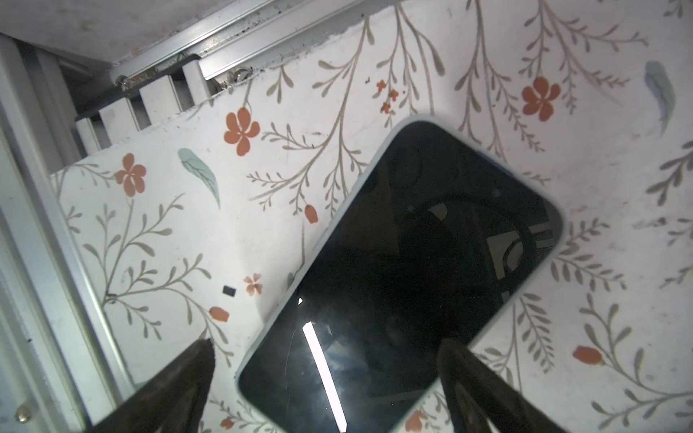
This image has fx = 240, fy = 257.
[request] Give me the range from the camera to the phone located at <412, 262>.
[reply] The distance from the camera to the phone located at <412, 262> comes out to 10.3 cm.
[request] How far is the spot at <162, 195> from me, looking through this camera?
[reply] The spot at <162, 195> appears at a camera distance of 12.1 cm.
[request] Which is the more distant of the spot at <59, 48> and the spot at <355, 131>?
[reply] As for the spot at <59, 48> and the spot at <355, 131>, the farther away is the spot at <59, 48>.
[request] Camera distance of the spot at <481, 281>?
[reply] The camera is separated from the spot at <481, 281> by 10.1 cm.
[request] Between the spot at <138, 124> and the spot at <532, 358>, what's closest to the camera?
[reply] In the depth comparison of the spot at <138, 124> and the spot at <532, 358>, the closer one is the spot at <532, 358>.
[request] I'm checking: the spot at <563, 293> further than 19 cm from the camera? True or false?
[reply] False.
